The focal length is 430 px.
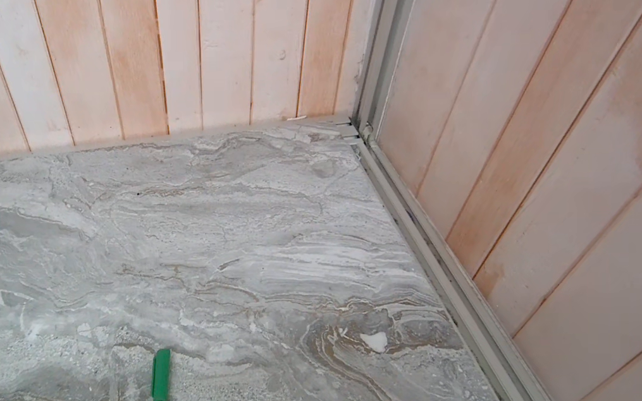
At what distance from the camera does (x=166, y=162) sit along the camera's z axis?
1.664 feet

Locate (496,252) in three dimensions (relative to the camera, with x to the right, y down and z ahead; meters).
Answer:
(0.161, 0.051, 0.481)

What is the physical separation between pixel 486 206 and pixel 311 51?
27.8cm

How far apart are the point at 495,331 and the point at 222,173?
319 mm

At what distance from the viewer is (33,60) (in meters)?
0.466

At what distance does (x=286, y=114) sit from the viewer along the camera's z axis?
0.636m

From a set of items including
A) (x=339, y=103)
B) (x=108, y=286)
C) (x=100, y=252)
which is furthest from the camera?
(x=339, y=103)

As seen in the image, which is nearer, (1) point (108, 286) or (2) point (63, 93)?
(1) point (108, 286)

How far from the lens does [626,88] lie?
36.5 cm

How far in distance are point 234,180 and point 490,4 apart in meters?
0.286

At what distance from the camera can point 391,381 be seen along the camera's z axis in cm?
35.3

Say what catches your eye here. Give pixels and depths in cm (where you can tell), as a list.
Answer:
- metal rail (471, 289)
- loose green cap (161, 377): 30.3 cm

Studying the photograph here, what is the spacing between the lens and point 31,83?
0.479 metres

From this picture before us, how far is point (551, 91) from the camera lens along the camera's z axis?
1.361ft

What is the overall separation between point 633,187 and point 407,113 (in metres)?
0.275

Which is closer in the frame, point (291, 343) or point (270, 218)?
point (291, 343)

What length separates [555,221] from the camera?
41.9cm

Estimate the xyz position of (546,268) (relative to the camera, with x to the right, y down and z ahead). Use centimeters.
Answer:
(18.1, 5.8, 42.9)
